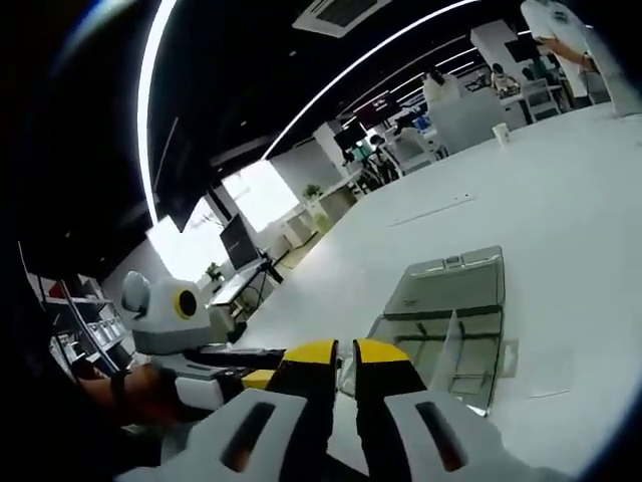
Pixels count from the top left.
(1) Which is nearer to the camera, would you say: the surface at (353, 102) or the surface at (191, 384)?
Solution: The surface at (191, 384).
(2) distance camera the surface at (365, 159)
Solution: About 420.9 centimeters.
(3) Distance, the surface at (365, 159) to the surface at (341, 84)?
Solution: About 220.3 centimeters.
(4) Report the point-to-point distance between the surface at (475, 131) and the surface at (353, 102).
Solution: About 535.1 centimeters.
(5) From the viewpoint of this shot, is the surface at (465, 395) under 30 centimeters away?
Solution: Yes.
(6) Depth of the surface at (475, 131) from the viewer?
Solution: About 87.7 centimeters.
(7) Which is nearer in depth, the surface at (411, 254) or the surface at (341, 84)?
Solution: The surface at (411, 254).
(8) Estimate, in the real 3D scene, the distance from the surface at (465, 395) to the surface at (191, 384).
Solution: About 23.1 centimeters.
